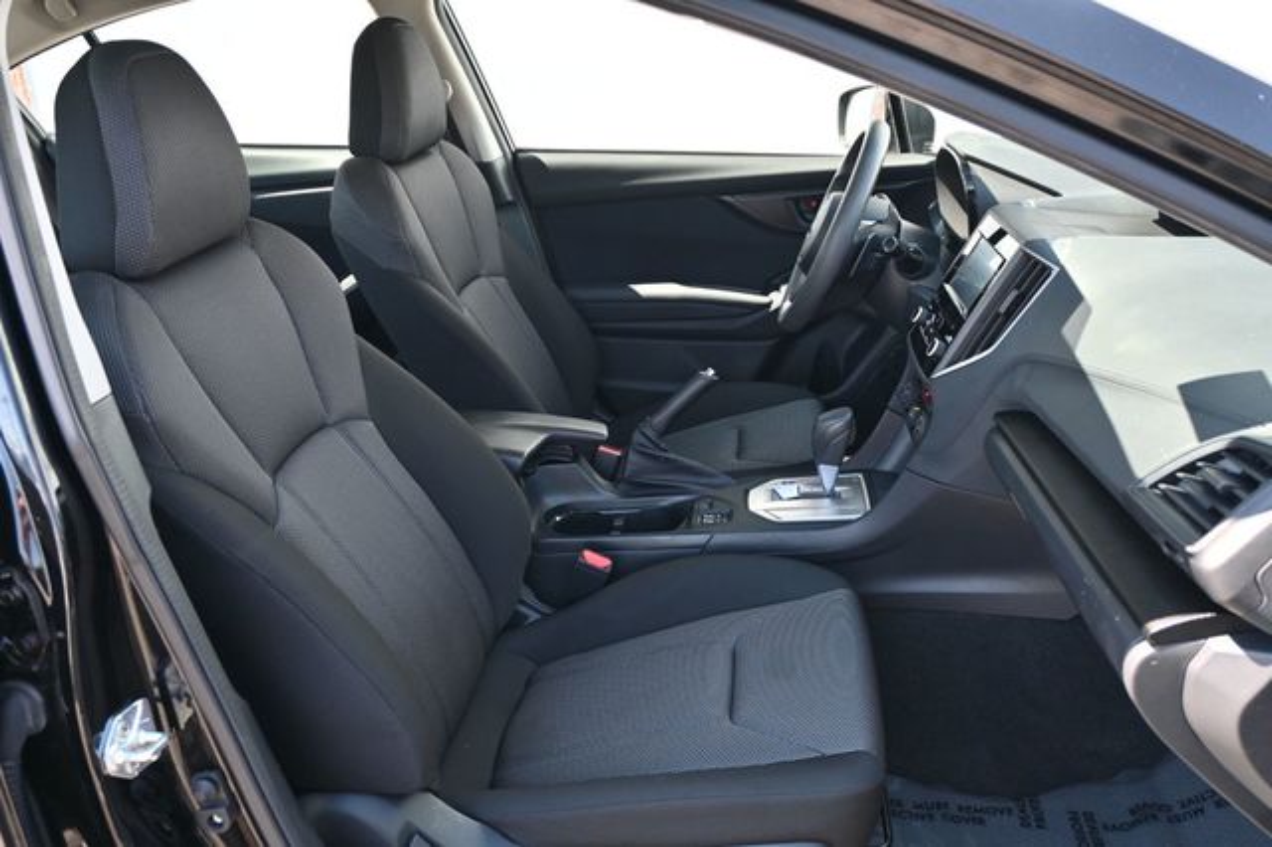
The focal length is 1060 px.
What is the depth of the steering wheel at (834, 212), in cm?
172.2
